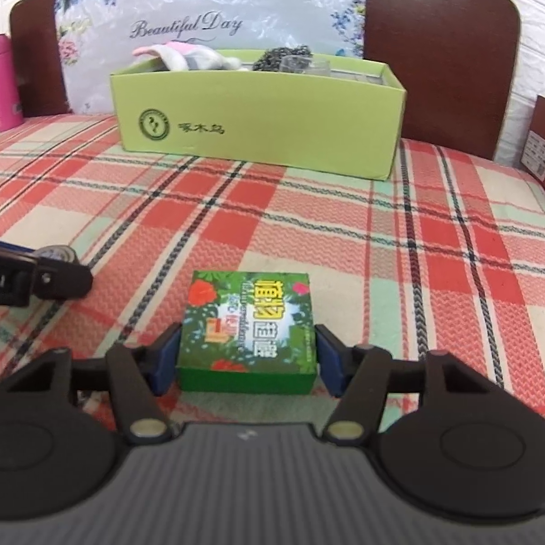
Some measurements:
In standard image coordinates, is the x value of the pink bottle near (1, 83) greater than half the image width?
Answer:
no
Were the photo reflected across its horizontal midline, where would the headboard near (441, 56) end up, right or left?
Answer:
right
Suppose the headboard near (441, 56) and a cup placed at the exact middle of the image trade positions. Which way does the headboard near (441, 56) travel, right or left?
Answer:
left
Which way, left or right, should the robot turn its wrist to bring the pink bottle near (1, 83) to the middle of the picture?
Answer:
left
